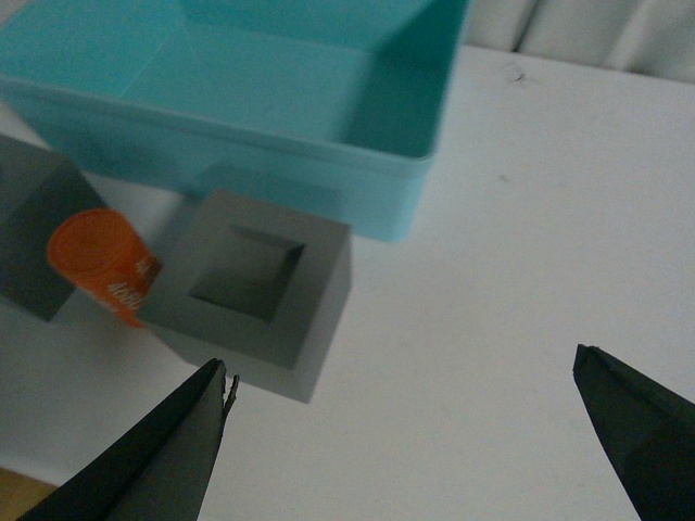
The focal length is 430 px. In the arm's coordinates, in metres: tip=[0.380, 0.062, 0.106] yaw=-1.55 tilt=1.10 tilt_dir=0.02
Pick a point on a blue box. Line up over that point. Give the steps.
Blue box: at (300, 103)
Going straight down, the gripper lands at: (359, 475)
Gap right in the picture ≈ -0.055 m
Gap up in the picture ≈ 0.319 m
Picture right, in the arm's axes = (cos(yaw), sin(yaw)) = (cos(-1.55), sin(-1.55)) = (0.021, -1.000)
Picture up, in the arm's axes = (-sin(yaw), cos(yaw)) = (1.000, 0.021)
Move = gap right × picture right + gap up × picture up = -0.055 × (0.021, -1.000) + 0.319 × (1.000, 0.021) = (0.318, 0.062) m
Goal = tip + move = (0.380, 0.062) + (0.318, 0.062) = (0.698, 0.124) m
Length of the move = √(0.318² + 0.062²) = 0.324 m
Lined up already (within 0.02 m)? 0.324 ≥ 0.02, so no
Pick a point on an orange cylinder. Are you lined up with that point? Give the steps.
Orange cylinder: at (98, 250)
Going straight down, the gripper lands at: (359, 475)
Gap right in the picture ≈ -0.148 m
Gap up in the picture ≈ 0.102 m
Picture right, in the arm's axes = (cos(yaw), sin(yaw)) = (cos(-1.55), sin(-1.55)) = (0.021, -1.000)
Picture up, in the arm's axes = (-sin(yaw), cos(yaw)) = (1.000, 0.021)
Move = gap right × picture right + gap up × picture up = -0.148 × (0.021, -1.000) + 0.102 × (1.000, 0.021) = (0.099, 0.150) m
Goal = tip + move = (0.380, 0.062) + (0.099, 0.150) = (0.479, 0.212) m
Length of the move = √(0.099² + 0.150²) = 0.180 m
Lined up (within 0.02 m)? 0.180 ≥ 0.02, so no
